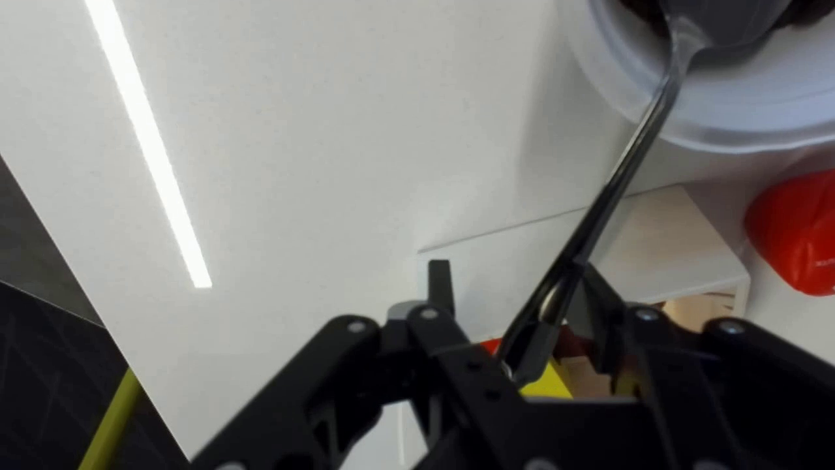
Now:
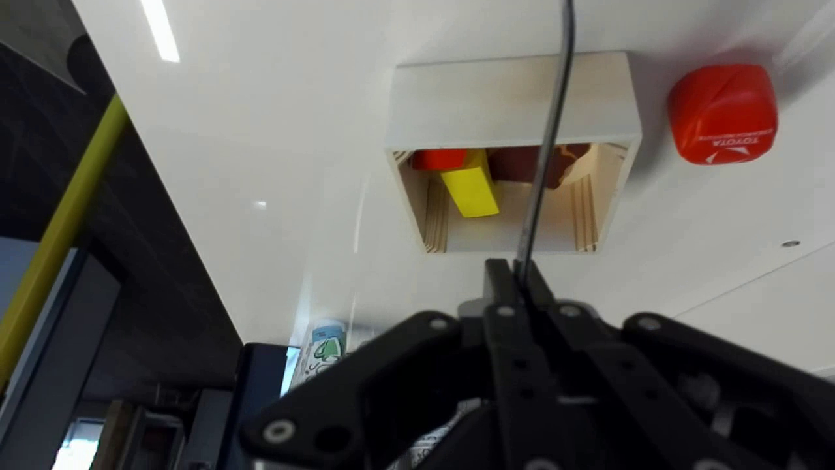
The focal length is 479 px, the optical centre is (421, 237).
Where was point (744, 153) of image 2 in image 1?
out of view
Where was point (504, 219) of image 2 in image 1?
hidden
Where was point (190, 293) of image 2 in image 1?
out of view
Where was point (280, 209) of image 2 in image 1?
hidden
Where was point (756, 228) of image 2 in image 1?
out of view
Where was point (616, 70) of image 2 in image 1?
[677, 207]
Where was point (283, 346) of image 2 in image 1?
out of view
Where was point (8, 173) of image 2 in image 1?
[39, 429]
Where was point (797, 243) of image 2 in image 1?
out of view
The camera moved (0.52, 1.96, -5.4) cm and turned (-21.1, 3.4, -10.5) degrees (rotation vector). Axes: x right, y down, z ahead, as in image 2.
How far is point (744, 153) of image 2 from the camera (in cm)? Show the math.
Match in image 1: out of view, so can't triangulate
Depth by eye ≈ 26.6 cm
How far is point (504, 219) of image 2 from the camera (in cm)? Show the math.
Match in image 1: hidden, so can't triangulate
Depth by eye ≈ 37.7 cm
